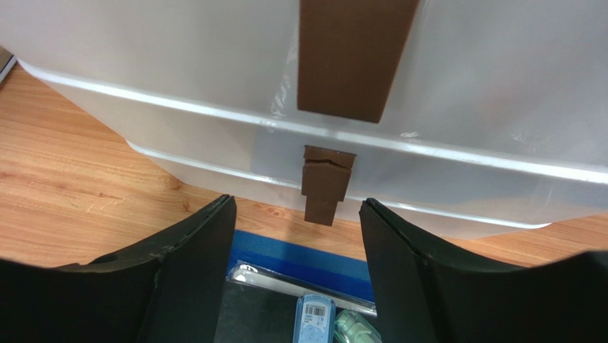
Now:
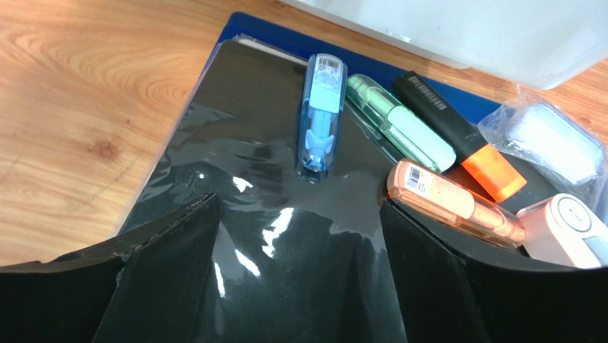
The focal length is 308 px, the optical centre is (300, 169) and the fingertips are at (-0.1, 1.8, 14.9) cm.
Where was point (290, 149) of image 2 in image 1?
out of view
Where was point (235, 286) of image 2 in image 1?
out of view
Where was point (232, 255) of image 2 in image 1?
out of view
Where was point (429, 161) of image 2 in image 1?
out of view
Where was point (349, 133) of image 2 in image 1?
out of view
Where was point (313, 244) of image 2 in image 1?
out of view
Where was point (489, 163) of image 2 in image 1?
out of view
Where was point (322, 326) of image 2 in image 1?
out of view
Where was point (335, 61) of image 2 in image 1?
[321, 306]
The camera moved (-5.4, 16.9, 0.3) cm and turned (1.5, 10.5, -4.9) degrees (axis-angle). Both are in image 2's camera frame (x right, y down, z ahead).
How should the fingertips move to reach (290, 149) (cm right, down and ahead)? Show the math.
Same point in image 1: out of view, so can't triangulate
Estimated depth ≈ 18.7 cm
Right of the camera = (x - centre x) × depth / focal length = (290 - 300) × 18.7 / 308 = -0.6 cm
Down from the camera = (y - centre y) × depth / focal length = (149 - 169) × 18.7 / 308 = -1.2 cm
From the fingertips = (right, down, depth) - fingertips = (-0.6, -1.2, 18.7) - (-0.1, 1.8, 14.9) = (-0.5, -3.0, 3.8) cm
If I closed now, would that point be between the fingertips? no
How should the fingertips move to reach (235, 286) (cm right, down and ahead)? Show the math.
Same point in image 1: out of view, so can't triangulate
Estimated depth ≈ 14.9 cm
Right of the camera = (x - centre x) × depth / focal length = (235 - 300) × 14.9 / 308 = -3.1 cm
Down from the camera = (y - centre y) × depth / focal length = (286 - 169) × 14.9 / 308 = 5.7 cm
From the fingertips = (right, down, depth) - fingertips = (-3.1, 5.7, 14.9) - (-0.1, 1.8, 14.9) = (-3.0, 3.9, 0.0) cm
If I closed now, would that point be between the fingertips? no
